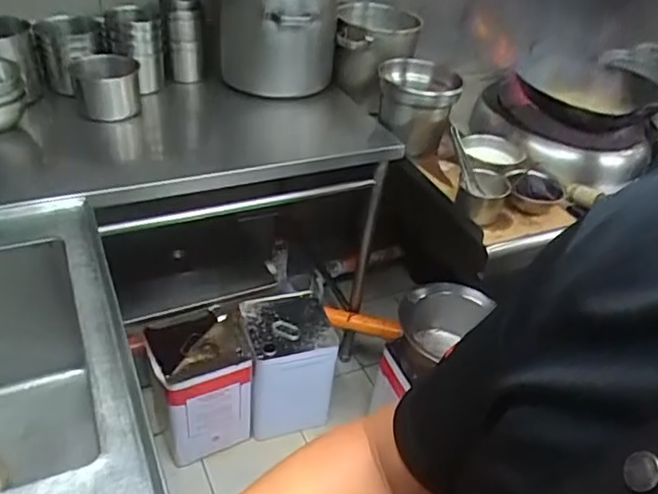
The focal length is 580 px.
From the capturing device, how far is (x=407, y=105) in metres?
1.46

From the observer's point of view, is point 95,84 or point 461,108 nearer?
point 95,84

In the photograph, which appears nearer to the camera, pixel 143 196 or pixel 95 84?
pixel 143 196

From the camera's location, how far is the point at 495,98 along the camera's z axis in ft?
6.22

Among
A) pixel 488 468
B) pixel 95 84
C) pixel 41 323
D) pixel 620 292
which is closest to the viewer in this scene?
pixel 620 292

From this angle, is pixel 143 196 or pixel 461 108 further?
pixel 461 108

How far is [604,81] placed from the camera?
163.4 cm

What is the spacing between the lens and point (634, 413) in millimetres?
228

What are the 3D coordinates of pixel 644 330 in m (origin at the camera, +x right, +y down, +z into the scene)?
(0.131, 0.035, 0.240)

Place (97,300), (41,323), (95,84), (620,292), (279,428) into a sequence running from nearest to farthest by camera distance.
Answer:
(620,292)
(97,300)
(41,323)
(95,84)
(279,428)

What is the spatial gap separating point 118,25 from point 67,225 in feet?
2.43

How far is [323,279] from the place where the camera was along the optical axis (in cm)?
211.6

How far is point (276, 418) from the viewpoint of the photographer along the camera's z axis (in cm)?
166.8

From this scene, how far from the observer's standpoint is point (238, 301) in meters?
1.66

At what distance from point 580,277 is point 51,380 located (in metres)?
1.23

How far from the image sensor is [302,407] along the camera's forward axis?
1.68 metres

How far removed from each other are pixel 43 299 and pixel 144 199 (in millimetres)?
288

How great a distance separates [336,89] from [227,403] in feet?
3.13

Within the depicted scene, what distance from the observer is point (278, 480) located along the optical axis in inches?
16.56

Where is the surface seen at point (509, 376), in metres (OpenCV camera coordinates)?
(0.090, 0.064, 0.287)

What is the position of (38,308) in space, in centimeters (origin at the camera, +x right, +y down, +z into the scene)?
(-59.8, 12.7, 119.2)

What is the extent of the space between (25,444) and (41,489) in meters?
0.57

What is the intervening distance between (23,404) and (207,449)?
0.56m
